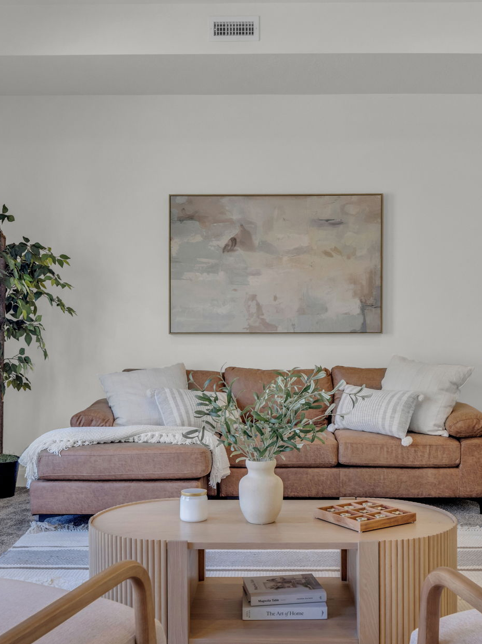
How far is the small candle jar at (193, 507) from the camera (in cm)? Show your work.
Opposite edges: (194, 488), (194, 522)
Actual span ≈ 12.2 cm
Span in the image = 522 − 488 = 34 px
Focal length ≈ 630 px
Depth = focal length × actual span / span in the image = 630 × 12.2 / 34 = 226.1 cm
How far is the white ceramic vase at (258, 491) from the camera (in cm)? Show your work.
Opposite edges: (261, 460), (261, 524)
Actual span ≈ 22.2 cm
Span in the image = 524 − 460 = 64 px
Depth = focal length × actual span / span in the image = 630 × 22.2 / 64 = 218.5 cm
